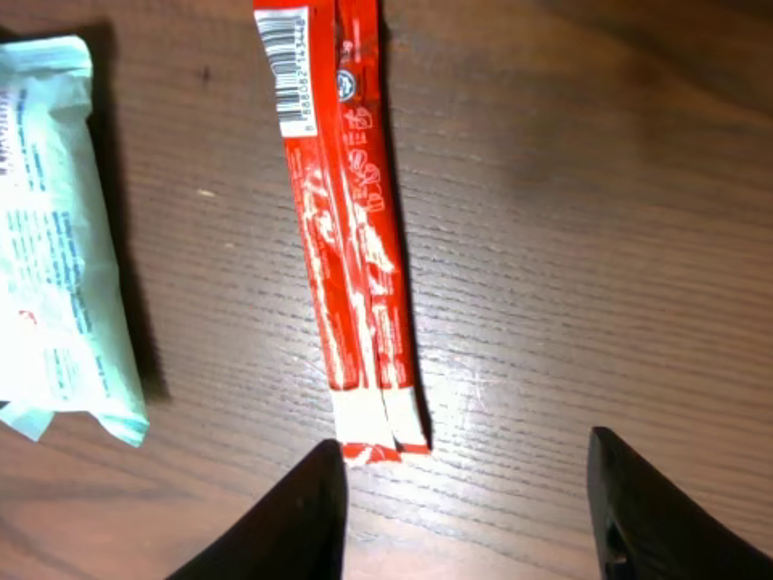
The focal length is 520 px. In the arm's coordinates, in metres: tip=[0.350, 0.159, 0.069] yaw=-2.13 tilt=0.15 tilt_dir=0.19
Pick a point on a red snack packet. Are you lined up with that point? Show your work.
Red snack packet: at (321, 33)
Spot straight below the gripper: (481, 319)
Offset right in the image ≈ -0.043 m
Offset up in the image ≈ 0.084 m
Image right, in the arm's axes = (cos(yaw), sin(yaw)) = (cos(-2.13), sin(-2.13)) = (-0.531, -0.848)
Image up, in the arm's axes = (-sin(yaw), cos(yaw)) = (0.848, -0.531)
Move = offset right × image right + offset up × image up = -0.043 × (-0.531, -0.848) + 0.084 × (0.848, -0.531) = (0.094, -0.008) m
Target = tip + move = (0.350, 0.159) + (0.094, -0.008) = (0.444, 0.151) m
Length of the move = √(0.094² + (-0.008)²) = 0.094 m
Lined up (within 0.02 m)? 0.094 ≥ 0.02, so no
